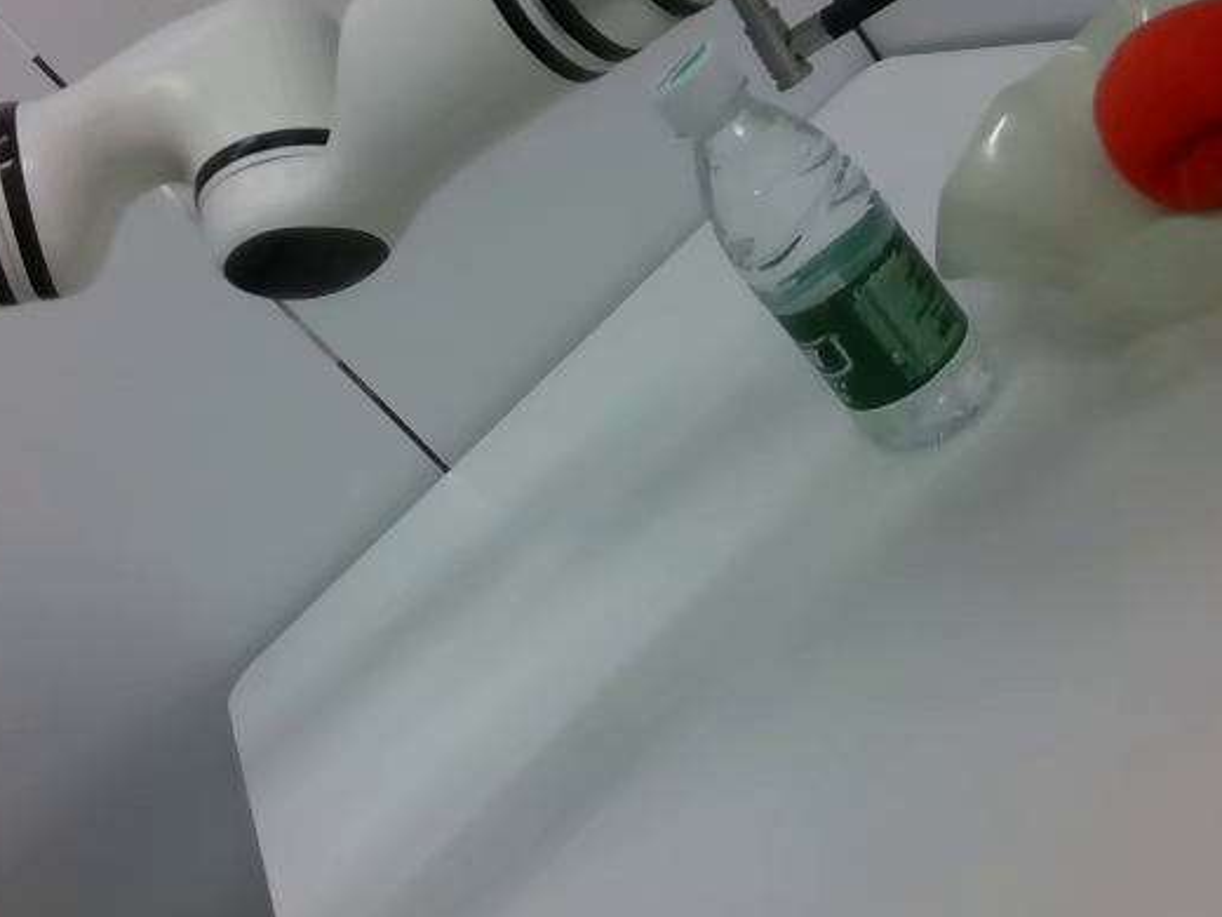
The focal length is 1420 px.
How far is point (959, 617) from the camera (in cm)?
48.6
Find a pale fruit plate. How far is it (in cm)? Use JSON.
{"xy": [1028, 215], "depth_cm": 59.7}
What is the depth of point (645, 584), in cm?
65.1
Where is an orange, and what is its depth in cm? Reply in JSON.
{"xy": [1216, 97], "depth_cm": 53.3}
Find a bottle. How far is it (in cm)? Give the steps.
Position in the image: (851, 285)
Edges: (680, 62), (956, 431)
Apparent span = √((956 − 680)² + (431 − 62)²) = 461 px
True span ≈ 18.1 cm
Distance from the camera = focal length × true span / apparent span = 1420 × 18.1 / 461 = 55.8 cm
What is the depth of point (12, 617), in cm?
87.1
